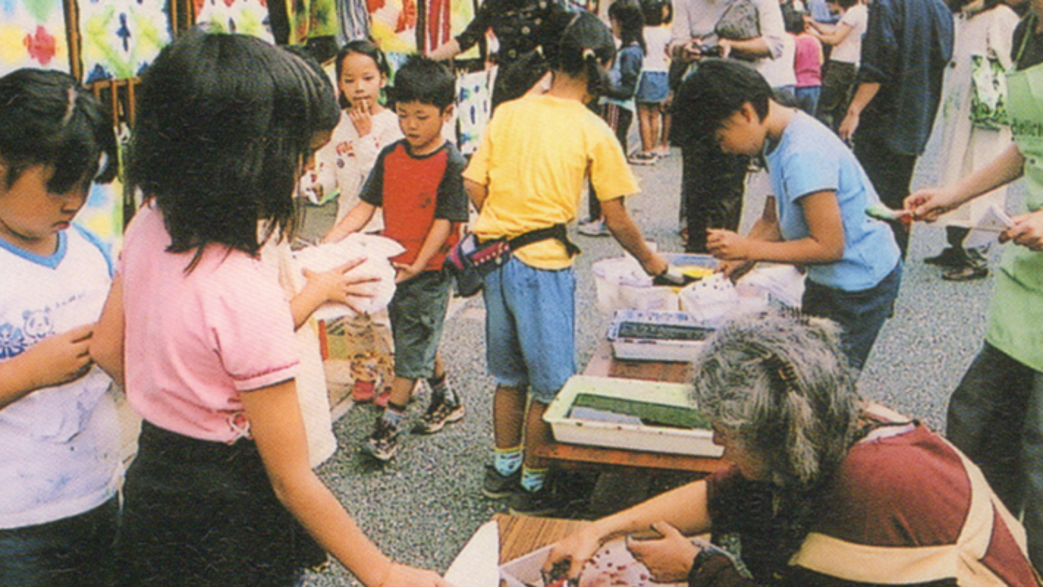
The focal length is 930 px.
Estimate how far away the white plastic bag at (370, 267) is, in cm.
208.2
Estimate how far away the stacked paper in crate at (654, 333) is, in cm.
329.3
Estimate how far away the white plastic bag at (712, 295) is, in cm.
359.6
